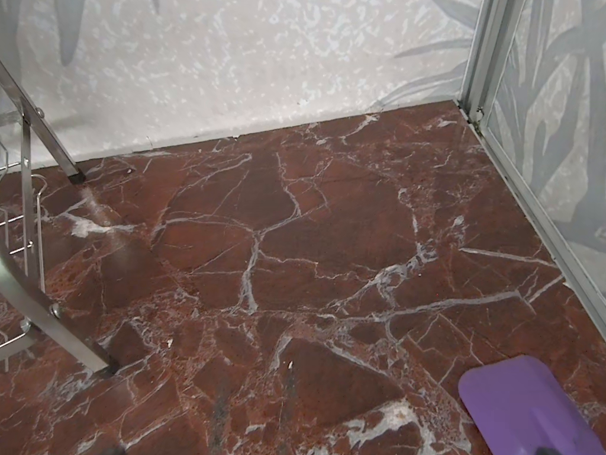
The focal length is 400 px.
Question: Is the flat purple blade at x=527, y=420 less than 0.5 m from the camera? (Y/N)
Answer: Y.

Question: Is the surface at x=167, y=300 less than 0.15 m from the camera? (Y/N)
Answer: N.

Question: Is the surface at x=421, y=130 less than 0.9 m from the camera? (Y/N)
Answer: Y.

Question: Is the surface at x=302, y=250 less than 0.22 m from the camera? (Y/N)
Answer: N.

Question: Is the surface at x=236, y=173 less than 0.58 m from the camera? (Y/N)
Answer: Y.

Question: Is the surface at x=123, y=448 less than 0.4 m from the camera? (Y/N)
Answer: Y.

